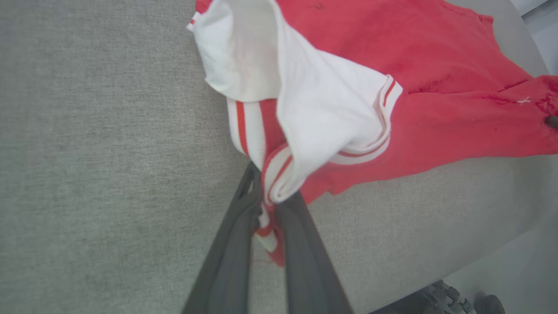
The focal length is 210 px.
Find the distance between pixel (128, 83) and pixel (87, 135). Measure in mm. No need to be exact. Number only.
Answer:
44
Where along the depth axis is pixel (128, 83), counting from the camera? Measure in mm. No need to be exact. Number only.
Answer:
148
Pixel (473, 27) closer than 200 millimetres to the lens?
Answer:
no
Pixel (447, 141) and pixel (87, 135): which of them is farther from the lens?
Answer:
pixel (447, 141)
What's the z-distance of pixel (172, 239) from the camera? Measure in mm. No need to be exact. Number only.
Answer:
140
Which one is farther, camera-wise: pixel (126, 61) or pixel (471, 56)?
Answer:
pixel (471, 56)
